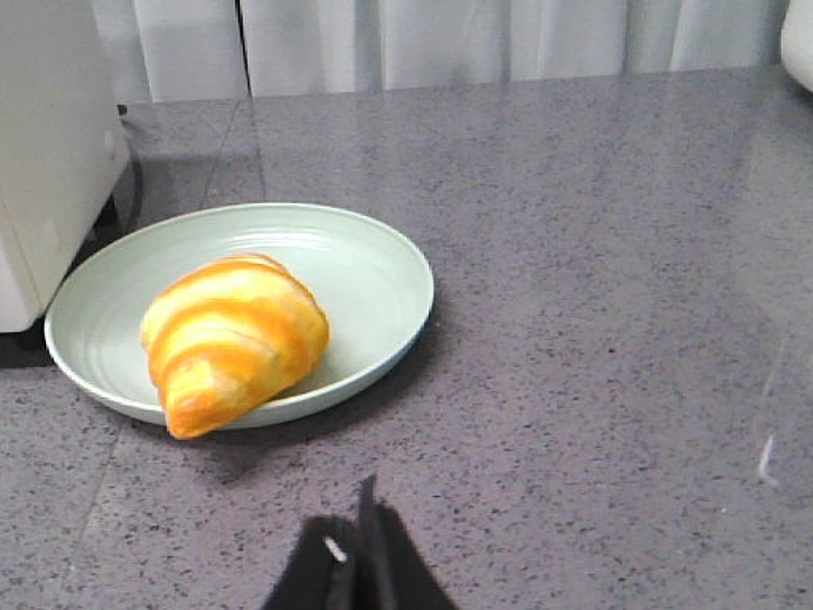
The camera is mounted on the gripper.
**Question:** How far sideways must you move the gripper to be aligned with the bread at <235, 331>?
**Answer:** Left: 4.6 centimetres

**Question:** Approach-axis distance from fingertips to the bread at <235, 331>, please.
**Answer:** 20.1 centimetres

